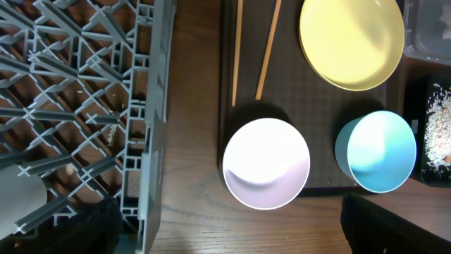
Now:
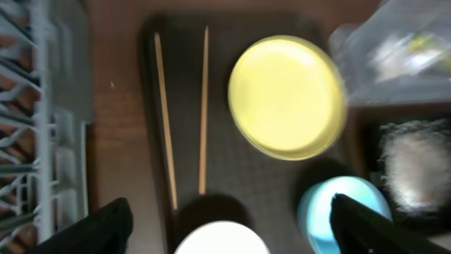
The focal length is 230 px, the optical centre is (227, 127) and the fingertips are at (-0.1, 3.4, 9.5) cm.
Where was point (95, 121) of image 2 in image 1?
[177, 14]
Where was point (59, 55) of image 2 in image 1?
out of view
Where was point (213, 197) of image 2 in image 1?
[266, 104]
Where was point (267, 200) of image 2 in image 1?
[311, 121]
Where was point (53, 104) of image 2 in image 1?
out of view
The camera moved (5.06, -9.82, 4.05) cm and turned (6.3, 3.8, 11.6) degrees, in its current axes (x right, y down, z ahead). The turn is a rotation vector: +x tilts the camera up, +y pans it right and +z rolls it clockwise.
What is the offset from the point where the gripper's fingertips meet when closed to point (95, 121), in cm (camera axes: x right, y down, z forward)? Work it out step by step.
In image 1: (177, 14)
Lens distortion: small
Corrected for the turn = (177, 14) rotated by (-6.3, -3.8, -11.6) degrees = (145, 55)
Disparity in y = 55 - 121 = -66 px
Pixels from centre = 55 - 127 = -72 px
Depth = (focal length * move down - pixels from centre * move ahead) / disparity = (230 * (-9.82) - (-72) * 4.05) / (-66) = (-2258.6 - (-291.6)) / (-66) = -1967 / (-66) = 29.8 cm
Right of the camera = (x - centre x) * depth / focal length = (95 - 227) * 29.8 / 230 = -17.1 cm
Down from the camera = (y - centre y) * depth / focal length = (121 - 127) * 29.8 / 230 = -0.8 cm
Offset = (right, down, depth) - fingertips = (-17.1, -0.8, 29.8) - (-0.1, 3.4, 9.5) = (-17.0, -4.2, 20.3) cm
Between the fingers? no
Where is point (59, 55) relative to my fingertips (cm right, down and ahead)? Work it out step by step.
In image 1: out of view, so can't triangulate
Depth by eye ≈ 22.4 cm
Right of the camera ≈ -16.6 cm
Down from the camera ≈ -7.1 cm
Offset = (right, down, depth) - fingertips = (-16.6, -7.1, 22.4) - (-0.1, 3.4, 9.5) = (-16.5, -10.5, 12.9) cm
Between the fingers? no
